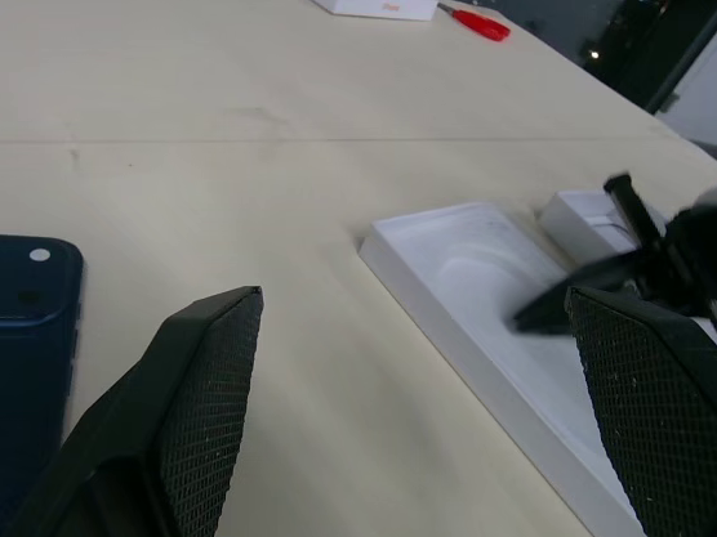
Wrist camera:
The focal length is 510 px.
Which is at a greater distance from the camera, the phone @ x=8, y=336 or the spot at x=531, y=281?
spot at x=531, y=281
Which is at a greater distance from the camera, the spot at x=283, y=218 or the spot at x=626, y=446?
spot at x=283, y=218
Which is at a greater distance from the camera, the spot at x=61, y=138 or the spot at x=30, y=408?
spot at x=61, y=138
need distance the phone @ x=8, y=336 to the spot at x=61, y=138
(Unit: inches) Digits only.
5.0
Camera distance of the spot at x=676, y=395, in inches? Digits only.
2.6
From this vantage point, how far off is the spot at x=181, y=479, in inches? Digits only.
2.5
